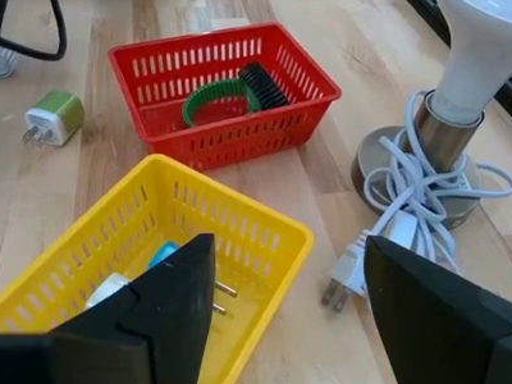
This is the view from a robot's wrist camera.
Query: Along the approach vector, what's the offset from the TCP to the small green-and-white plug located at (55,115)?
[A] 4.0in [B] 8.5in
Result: B
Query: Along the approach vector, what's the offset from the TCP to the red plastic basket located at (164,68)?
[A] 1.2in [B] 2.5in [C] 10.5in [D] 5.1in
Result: C
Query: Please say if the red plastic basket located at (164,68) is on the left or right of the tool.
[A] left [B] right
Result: A
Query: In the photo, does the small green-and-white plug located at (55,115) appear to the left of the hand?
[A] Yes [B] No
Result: A
